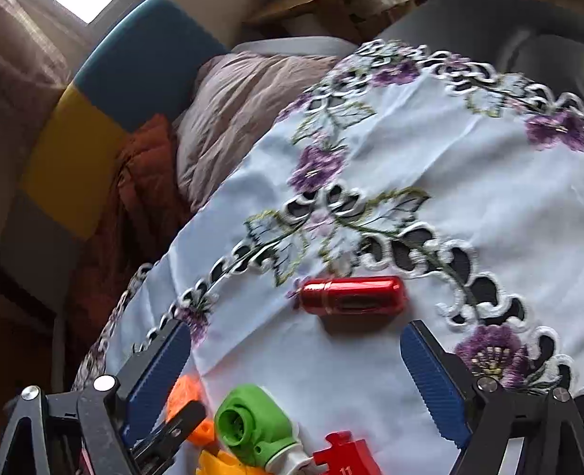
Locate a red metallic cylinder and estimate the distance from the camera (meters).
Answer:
(352, 296), 0.174 meters

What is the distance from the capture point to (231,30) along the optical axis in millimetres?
896

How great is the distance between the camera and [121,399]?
0.204 feet

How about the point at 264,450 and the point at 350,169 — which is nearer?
the point at 264,450

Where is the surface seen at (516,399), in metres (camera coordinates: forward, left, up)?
(0.055, -0.064, -0.046)

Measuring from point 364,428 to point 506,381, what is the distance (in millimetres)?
89

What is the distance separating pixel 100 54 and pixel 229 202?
722 mm

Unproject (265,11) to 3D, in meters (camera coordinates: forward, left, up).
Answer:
(0.761, 0.092, 0.755)

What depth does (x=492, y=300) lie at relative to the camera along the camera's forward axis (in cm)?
13.7

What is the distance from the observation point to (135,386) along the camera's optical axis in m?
0.068

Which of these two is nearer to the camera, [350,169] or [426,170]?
[426,170]

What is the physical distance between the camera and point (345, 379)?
171 millimetres

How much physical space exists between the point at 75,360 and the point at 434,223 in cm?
106.2

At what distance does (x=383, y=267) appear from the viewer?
0.193 metres

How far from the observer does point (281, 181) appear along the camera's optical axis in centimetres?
29.9

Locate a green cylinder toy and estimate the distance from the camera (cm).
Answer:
(254, 424), 15.6 cm

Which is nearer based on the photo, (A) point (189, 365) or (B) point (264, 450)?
(B) point (264, 450)

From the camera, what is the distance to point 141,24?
0.583m

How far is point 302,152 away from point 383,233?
0.456 feet
